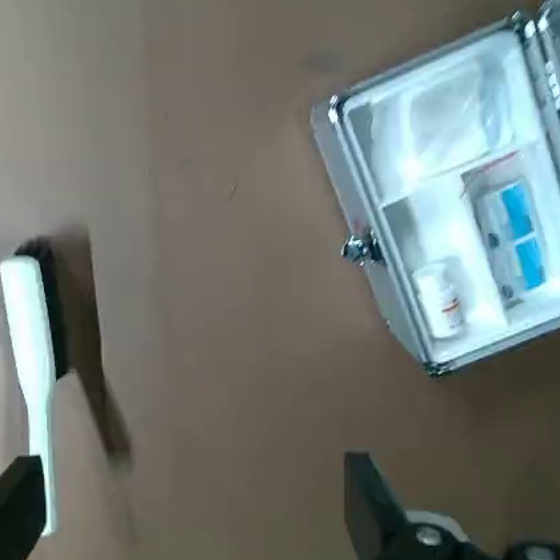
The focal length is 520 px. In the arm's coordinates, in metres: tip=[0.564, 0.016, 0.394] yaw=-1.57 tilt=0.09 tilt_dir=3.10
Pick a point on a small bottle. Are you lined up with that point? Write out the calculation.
Small bottle: at (436, 290)
Going straight down, the gripper lands at: (221, 256)
Gap right in the picture ≈ 0.182 m
Gap up in the picture ≈ -0.013 m
Picture right, in the arm's axes = (cos(yaw), sin(yaw)) = (cos(-1.57), sin(-1.57)) = (0.001, -1.000)
Picture up, in the arm's axes = (-sin(yaw), cos(yaw)) = (1.000, 0.001)
Move = gap right × picture right + gap up × picture up = 0.182 × (0.001, -1.000) + (-0.013) × (1.000, 0.001) = (-0.013, -0.182) m
Target = tip + move = (0.564, 0.016) + (-0.013, -0.182) = (0.551, -0.166) m
Length of the move = √((-0.013)² + (-0.182)²) = 0.182 m
Lined up (within 0.02 m)? 0.182 ≥ 0.02, so no
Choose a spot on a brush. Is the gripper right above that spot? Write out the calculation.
Brush: at (28, 275)
Going straight down, the gripper lands at: (221, 256)
Gap right in the picture ≈ -0.181 m
Gap up in the picture ≈ -0.008 m
Picture right, in the arm's axes = (cos(yaw), sin(yaw)) = (cos(-1.57), sin(-1.57)) = (0.001, -1.000)
Picture up, in the arm's axes = (-sin(yaw), cos(yaw)) = (1.000, 0.001)
Move = gap right × picture right + gap up × picture up = -0.181 × (0.001, -1.000) + (-0.008) × (1.000, 0.001) = (-0.008, 0.181) m
Target = tip + move = (0.564, 0.016) + (-0.008, 0.181) = (0.556, 0.197) m
Length of the move = √((-0.008)² + 0.181²) = 0.181 m
Lined up (within 0.02 m)? 0.181 ≥ 0.02, so no
